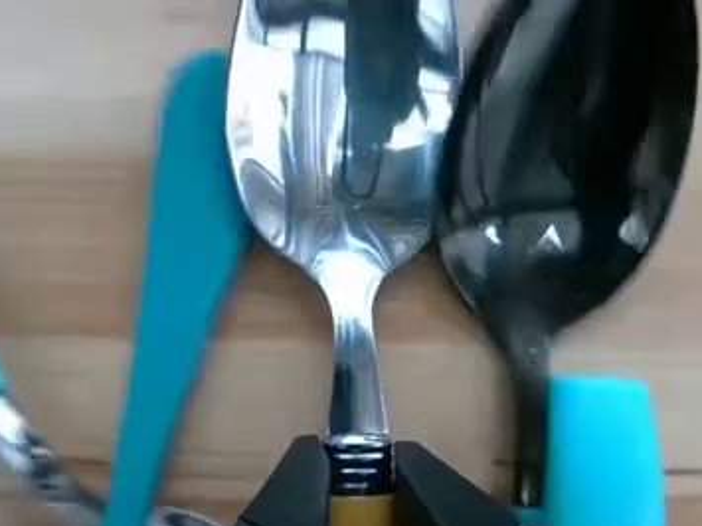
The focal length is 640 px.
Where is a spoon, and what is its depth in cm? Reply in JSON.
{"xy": [570, 129], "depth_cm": 10.8}
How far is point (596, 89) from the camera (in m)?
0.107
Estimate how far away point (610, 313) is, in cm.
11.8
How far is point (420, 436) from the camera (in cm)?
11.7
